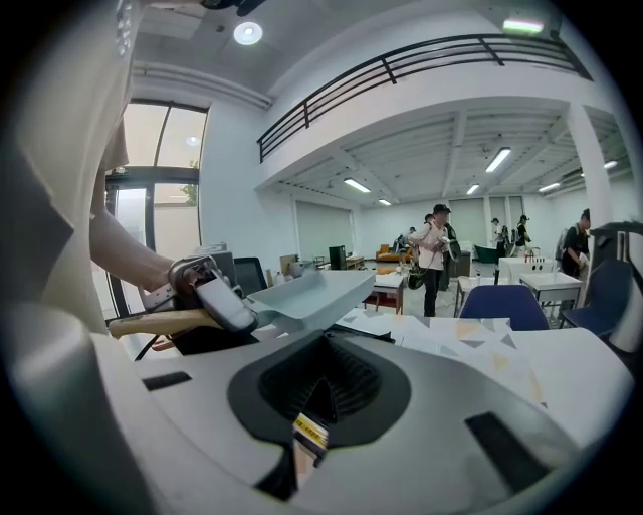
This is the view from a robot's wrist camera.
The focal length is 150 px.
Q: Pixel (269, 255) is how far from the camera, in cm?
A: 349.8cm
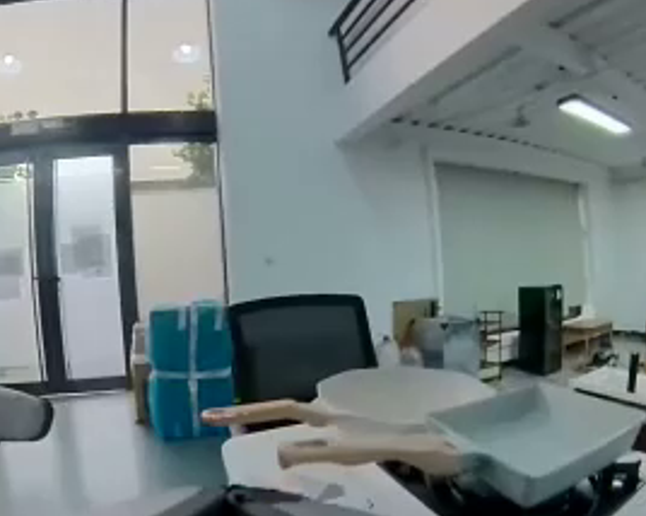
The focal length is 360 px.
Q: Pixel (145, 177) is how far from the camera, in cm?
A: 325.3cm
